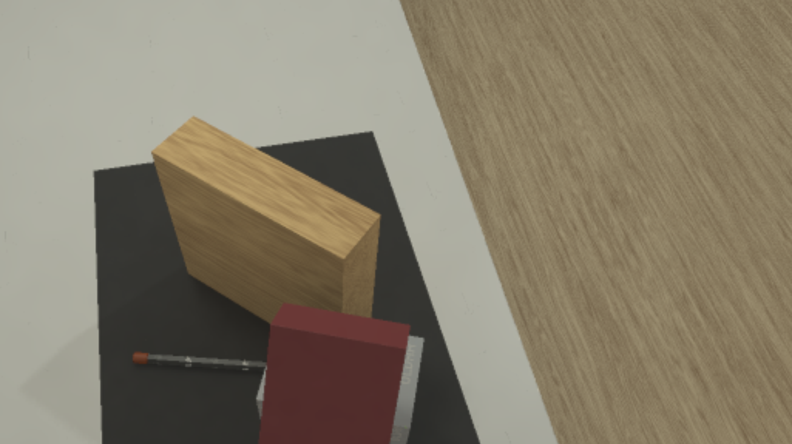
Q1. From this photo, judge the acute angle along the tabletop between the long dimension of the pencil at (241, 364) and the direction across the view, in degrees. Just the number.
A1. 2

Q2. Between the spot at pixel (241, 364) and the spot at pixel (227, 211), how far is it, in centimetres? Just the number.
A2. 16.6

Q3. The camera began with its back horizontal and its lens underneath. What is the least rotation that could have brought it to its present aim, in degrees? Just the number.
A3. 38

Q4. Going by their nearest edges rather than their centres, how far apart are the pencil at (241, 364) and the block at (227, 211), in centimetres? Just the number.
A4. 3.5

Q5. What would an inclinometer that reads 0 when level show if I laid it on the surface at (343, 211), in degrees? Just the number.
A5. 0

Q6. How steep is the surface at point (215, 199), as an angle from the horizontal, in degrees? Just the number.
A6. 90

